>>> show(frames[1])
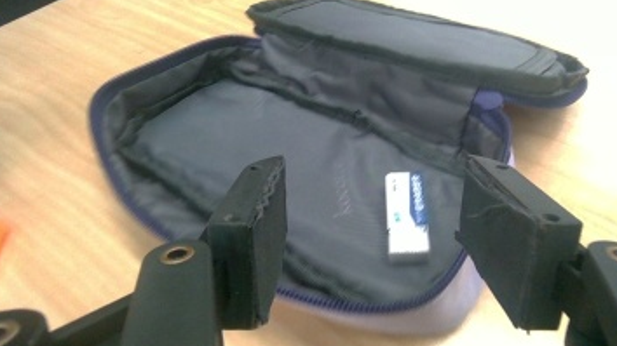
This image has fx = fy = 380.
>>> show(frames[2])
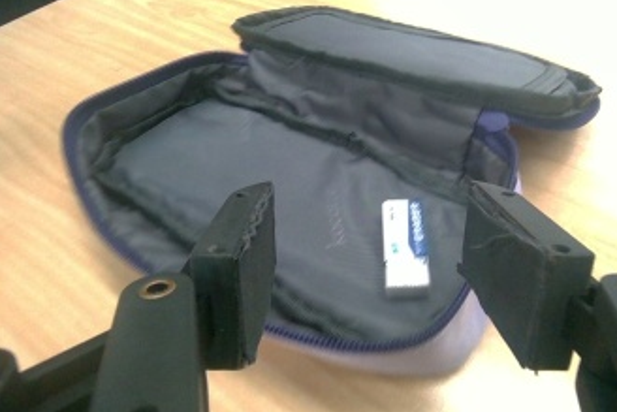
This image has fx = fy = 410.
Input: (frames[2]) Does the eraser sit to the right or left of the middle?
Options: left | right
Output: right
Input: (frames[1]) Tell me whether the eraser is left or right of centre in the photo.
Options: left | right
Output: right
